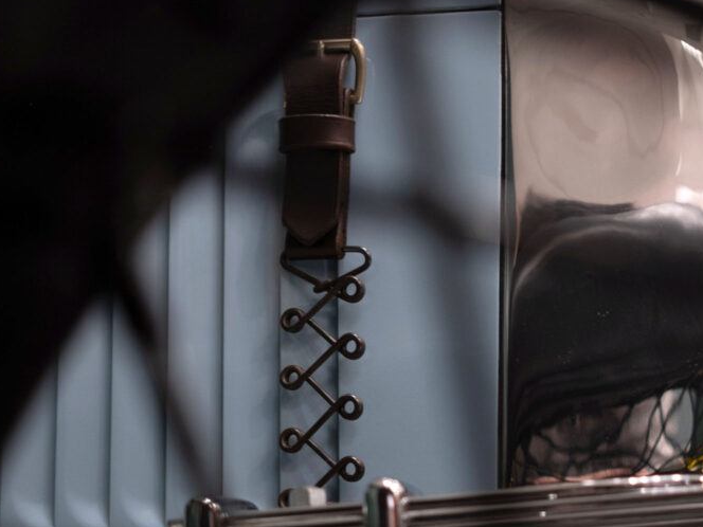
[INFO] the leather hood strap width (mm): 47
